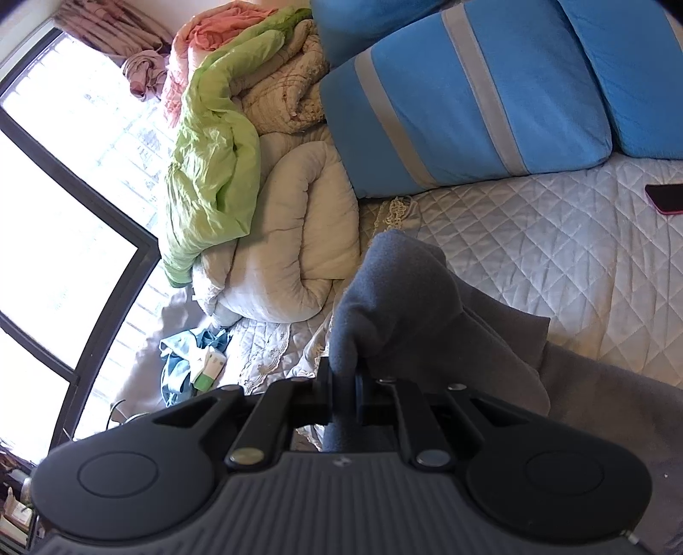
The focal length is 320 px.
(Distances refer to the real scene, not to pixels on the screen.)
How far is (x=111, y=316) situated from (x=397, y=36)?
4.792ft

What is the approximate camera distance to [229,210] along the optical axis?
0.532 meters

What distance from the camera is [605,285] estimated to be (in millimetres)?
284

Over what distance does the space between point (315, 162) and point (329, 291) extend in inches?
11.78

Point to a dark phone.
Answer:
(665, 197)

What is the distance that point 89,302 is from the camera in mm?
1104

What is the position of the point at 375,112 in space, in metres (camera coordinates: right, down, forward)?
(0.070, -0.351, 0.561)

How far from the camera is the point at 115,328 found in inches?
45.63

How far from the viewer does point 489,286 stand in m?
0.437

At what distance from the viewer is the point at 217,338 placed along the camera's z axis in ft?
3.150

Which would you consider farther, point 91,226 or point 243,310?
point 91,226

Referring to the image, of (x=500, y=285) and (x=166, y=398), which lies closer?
(x=500, y=285)

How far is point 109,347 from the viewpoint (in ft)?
3.746

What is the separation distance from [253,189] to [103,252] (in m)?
1.045

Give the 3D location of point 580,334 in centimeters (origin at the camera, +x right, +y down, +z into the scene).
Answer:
(28.0, 5.4, 28.7)

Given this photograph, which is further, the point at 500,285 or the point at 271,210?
the point at 271,210

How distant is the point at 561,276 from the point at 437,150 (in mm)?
333

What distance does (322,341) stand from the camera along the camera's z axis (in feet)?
2.057
